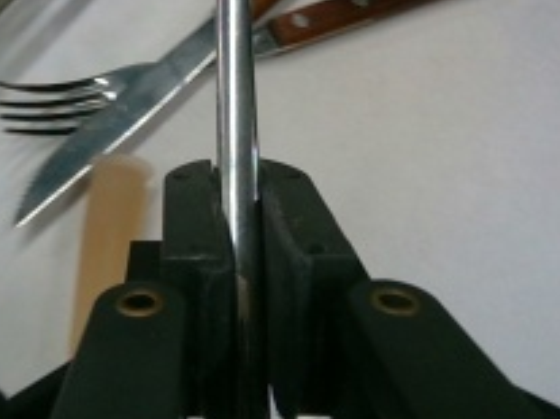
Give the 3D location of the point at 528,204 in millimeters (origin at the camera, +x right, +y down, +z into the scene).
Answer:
(85, -2, 220)

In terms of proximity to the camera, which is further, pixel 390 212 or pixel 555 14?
pixel 555 14

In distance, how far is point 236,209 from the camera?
104 millimetres

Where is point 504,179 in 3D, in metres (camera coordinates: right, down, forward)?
(0.078, -0.011, 0.222)

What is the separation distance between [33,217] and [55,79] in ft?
0.180

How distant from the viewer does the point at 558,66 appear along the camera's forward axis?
246 millimetres

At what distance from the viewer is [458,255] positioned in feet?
0.683

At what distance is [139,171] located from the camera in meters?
0.184

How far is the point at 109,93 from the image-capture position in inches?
7.98

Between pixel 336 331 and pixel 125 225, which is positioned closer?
pixel 336 331

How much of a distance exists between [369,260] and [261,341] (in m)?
0.117

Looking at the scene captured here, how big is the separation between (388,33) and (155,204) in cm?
11.7

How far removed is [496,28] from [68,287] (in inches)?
7.62

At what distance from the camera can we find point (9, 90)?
20.0cm

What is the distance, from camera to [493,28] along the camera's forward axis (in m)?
0.248

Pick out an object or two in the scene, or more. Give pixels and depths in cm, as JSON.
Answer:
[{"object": "wood-handled fork", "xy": [60, 101], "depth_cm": 19.7}]

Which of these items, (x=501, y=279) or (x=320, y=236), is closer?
(x=320, y=236)

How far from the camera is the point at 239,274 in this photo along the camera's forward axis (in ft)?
0.306
